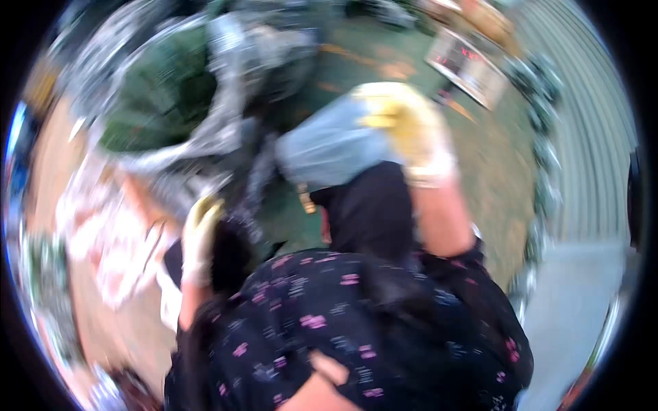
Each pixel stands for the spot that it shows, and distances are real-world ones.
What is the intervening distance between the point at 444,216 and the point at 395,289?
0.15 meters

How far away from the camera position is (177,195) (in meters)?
0.55

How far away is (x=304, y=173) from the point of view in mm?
496

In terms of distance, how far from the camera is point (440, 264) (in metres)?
0.28

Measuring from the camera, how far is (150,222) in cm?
51.0

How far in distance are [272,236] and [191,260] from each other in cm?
53.4

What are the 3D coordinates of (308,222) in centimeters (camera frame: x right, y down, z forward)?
(-6.0, 8.9, 83.6)

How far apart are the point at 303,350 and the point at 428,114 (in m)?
0.28

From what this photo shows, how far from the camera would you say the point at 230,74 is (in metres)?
0.36

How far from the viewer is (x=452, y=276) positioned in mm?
231

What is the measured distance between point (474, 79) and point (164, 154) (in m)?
0.85

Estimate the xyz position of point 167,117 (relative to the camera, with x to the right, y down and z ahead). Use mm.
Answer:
(-334, -178, 330)

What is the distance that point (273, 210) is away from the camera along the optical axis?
84.0cm

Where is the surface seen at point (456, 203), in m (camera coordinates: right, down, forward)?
(0.178, 0.004, 0.242)

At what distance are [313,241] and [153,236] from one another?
1.994 ft

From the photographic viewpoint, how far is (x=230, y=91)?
37.3cm

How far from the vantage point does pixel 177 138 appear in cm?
35.5
